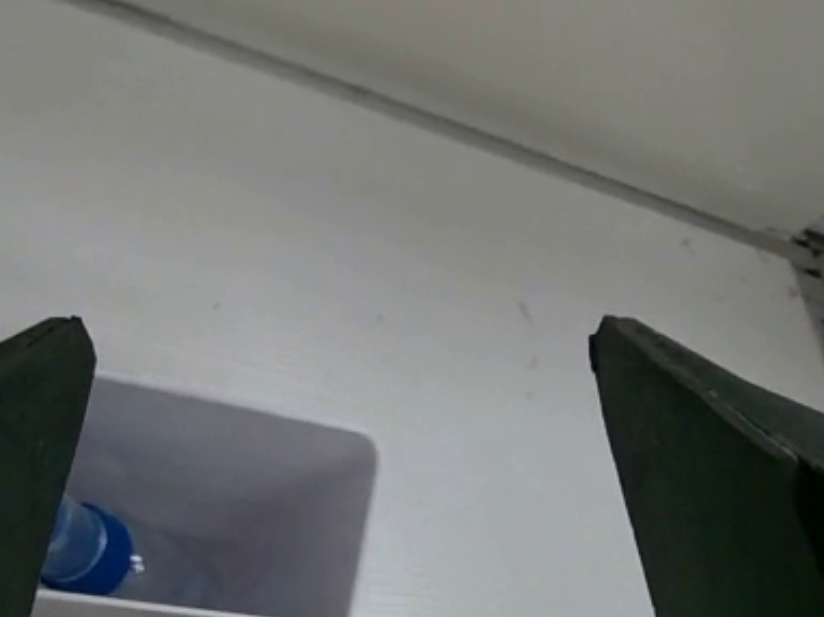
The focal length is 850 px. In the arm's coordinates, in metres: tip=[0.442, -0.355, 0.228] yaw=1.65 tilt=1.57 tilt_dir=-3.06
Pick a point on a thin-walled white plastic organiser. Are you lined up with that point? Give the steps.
Thin-walled white plastic organiser: pixel (305, 469)
Spot straight below the gripper: (141, 557)
Error right in the picture ≈ 0.035 m
Error up in the picture ≈ 0.021 m
Picture right, in the arm's axes = (cos(yaw), sin(yaw)) = (cos(1.65), sin(1.65)) = (-0.079, 0.997)
Picture up, in the arm's axes = (-sin(yaw), cos(yaw)) = (-0.997, -0.079)
Move = error right * picture right + error up * picture up = 0.035 * (-0.079, 0.997) + 0.021 * (-0.997, -0.079) = (-0.024, 0.033) m
Goal = tip + move = (0.442, -0.355) + (-0.024, 0.033) = (0.418, -0.322) m
Length of the move = sqrt((-0.024)^2 + 0.033^2) = 0.041 m
Lined up (within 0.02 m)? 0.041 >= 0.02, so no
